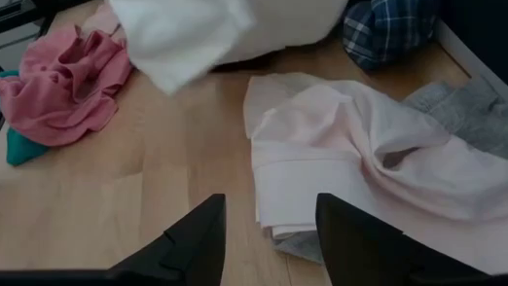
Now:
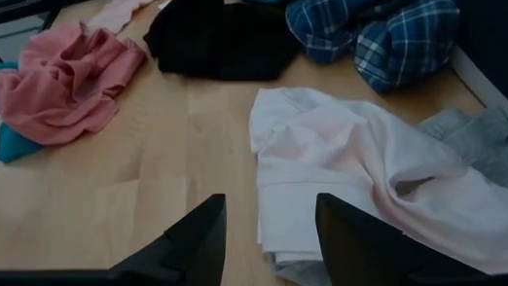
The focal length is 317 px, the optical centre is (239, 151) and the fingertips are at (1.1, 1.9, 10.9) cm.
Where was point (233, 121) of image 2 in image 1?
[228, 110]
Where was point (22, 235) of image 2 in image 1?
[37, 233]
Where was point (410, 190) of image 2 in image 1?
[397, 161]
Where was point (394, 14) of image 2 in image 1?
out of view
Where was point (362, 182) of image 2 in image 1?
[350, 156]
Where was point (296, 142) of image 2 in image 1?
[286, 125]
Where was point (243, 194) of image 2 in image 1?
[242, 178]
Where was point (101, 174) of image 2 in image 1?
[105, 170]
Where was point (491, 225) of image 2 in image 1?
[474, 187]
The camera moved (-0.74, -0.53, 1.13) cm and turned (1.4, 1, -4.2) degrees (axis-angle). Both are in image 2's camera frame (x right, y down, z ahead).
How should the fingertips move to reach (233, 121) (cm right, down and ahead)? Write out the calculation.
In image 1: (228, 110)
Lens distortion: small
Without the rotation = (228, 110) rotated by (-1.4, -1, 4.2) degrees = (225, 117)
Disparity in x = 225 - 233 = -8 px, too small to triangulate
Depth by eye ≈ 30.2 cm
Right of the camera = (x - centre x) * depth / focal length = (233 - 239) * 30.2 / 317 = -0.6 cm
Down from the camera = (y - centre y) * depth / focal length = (121 - 151) * 30.2 / 317 = -2.9 cm
From the fingertips = (right, down, depth) - fingertips = (-0.6, -2.9, 30.2) - (1.1, 1.9, 10.9) = (-1.7, -4.8, 19.3) cm
Would closing now pinch that exact spot? no
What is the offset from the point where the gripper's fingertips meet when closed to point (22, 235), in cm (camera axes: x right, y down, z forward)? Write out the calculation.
In image 1: (37, 233)
Lens distortion: small
Without the rotation = (37, 233) rotated by (-1.4, -1, 4.2) degrees = (22, 227)
Disparity in y = 227 - 235 = -8 px, too small to triangulate
Depth by eye ≈ 26.4 cm
Right of the camera ≈ -18.3 cm
Down from the camera ≈ 7.1 cm
From the fingertips = (right, down, depth) - fingertips = (-18.3, 7.1, 26.4) - (1.1, 1.9, 10.9) = (-19.4, 5.2, 15.5) cm
Would closing now pinch that exact spot? no
